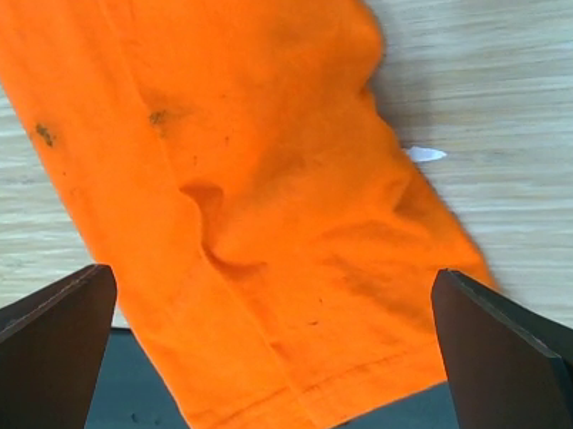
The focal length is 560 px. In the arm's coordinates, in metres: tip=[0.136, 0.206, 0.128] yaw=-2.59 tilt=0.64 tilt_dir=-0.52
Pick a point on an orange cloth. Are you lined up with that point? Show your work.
Orange cloth: at (174, 27)
Spot straight below the gripper: (356, 185)
Error right in the picture ≈ -0.086 m
Error up in the picture ≈ 0.066 m
Picture right, in the arm's axes = (cos(yaw), sin(yaw)) = (cos(-2.59), sin(-2.59)) = (-0.852, -0.524)
Picture up, in the arm's axes = (-sin(yaw), cos(yaw)) = (0.524, -0.852)
Move = error right · picture right + error up · picture up = -0.086 · (-0.852, -0.524) + 0.066 · (0.524, -0.852) = (0.108, -0.011) m
Goal = tip + move = (0.136, 0.206) + (0.108, -0.011) = (0.244, 0.195) m
Distance to move = √(0.108² + (-0.011)²) = 0.109 m
Lined up (within 0.02 m)? 0.109 ≥ 0.02, so no
